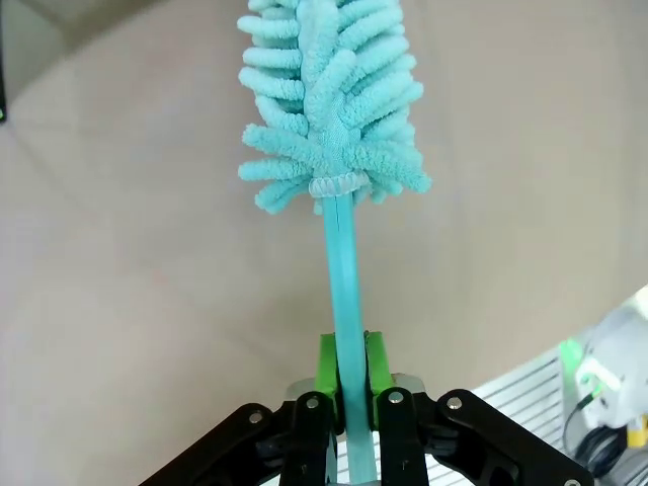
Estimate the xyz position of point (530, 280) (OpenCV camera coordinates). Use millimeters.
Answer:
(178, 28, 289)

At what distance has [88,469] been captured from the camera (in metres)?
0.30

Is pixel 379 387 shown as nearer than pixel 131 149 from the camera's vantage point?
Yes

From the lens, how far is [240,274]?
0.892 feet

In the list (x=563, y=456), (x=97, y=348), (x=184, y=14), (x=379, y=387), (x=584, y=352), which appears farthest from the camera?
(x=584, y=352)

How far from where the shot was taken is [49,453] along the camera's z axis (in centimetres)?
29.2

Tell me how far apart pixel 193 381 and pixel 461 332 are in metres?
0.23

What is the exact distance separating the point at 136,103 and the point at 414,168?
0.24 meters

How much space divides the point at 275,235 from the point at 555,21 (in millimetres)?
328

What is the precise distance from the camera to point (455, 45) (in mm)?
253

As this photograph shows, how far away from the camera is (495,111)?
0.865 feet

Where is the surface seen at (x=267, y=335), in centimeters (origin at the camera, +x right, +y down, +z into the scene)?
(-4.7, 6.8, 28.1)

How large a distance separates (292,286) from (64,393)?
26.3cm

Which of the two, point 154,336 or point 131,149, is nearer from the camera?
point 131,149

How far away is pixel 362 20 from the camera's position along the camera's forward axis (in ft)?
0.32

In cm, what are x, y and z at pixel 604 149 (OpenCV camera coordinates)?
(26.9, -9.7, 27.5)

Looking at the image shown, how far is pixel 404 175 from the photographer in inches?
4.34

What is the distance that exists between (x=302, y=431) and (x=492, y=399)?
0.48m

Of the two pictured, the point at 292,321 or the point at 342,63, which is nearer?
the point at 342,63

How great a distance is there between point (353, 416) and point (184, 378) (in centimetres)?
21.7

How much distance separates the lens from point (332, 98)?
0.10 meters

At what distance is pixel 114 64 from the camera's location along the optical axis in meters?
0.24

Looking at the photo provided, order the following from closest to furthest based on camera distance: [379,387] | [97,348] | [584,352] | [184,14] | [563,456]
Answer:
[563,456]
[379,387]
[184,14]
[97,348]
[584,352]
